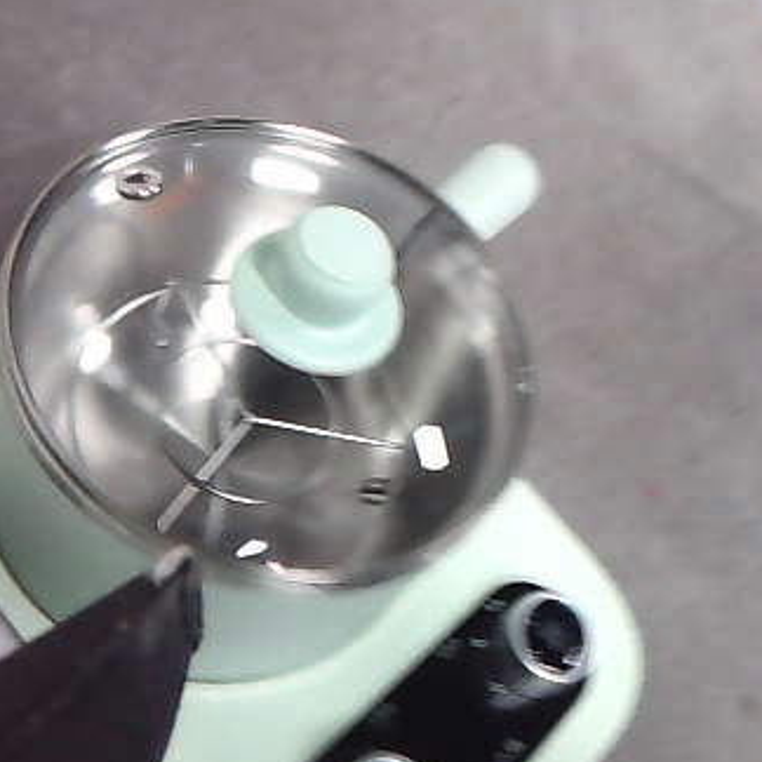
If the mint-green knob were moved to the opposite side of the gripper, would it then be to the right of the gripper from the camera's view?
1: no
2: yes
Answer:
2
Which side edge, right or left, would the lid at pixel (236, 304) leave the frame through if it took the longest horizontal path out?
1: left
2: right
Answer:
2
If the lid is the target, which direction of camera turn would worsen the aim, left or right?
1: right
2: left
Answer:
1
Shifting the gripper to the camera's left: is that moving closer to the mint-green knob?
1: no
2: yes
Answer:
2
